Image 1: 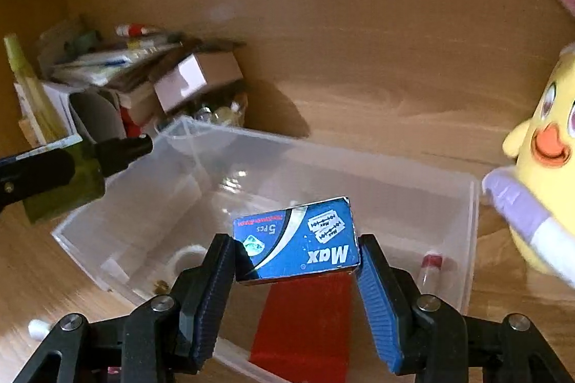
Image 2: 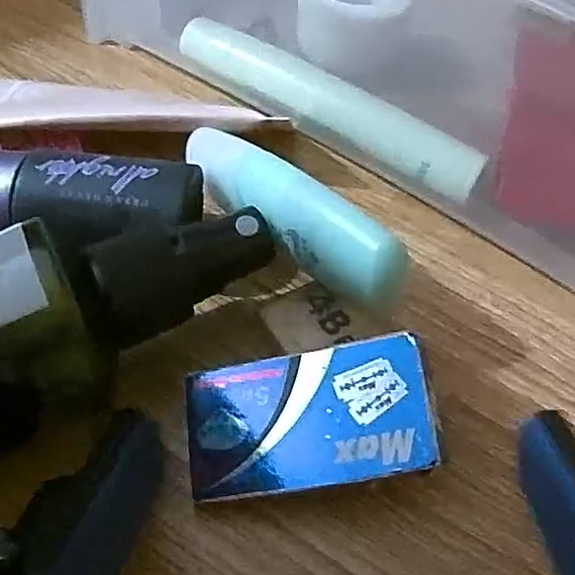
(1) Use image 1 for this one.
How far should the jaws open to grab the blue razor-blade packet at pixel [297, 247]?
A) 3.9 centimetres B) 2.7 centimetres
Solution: B)
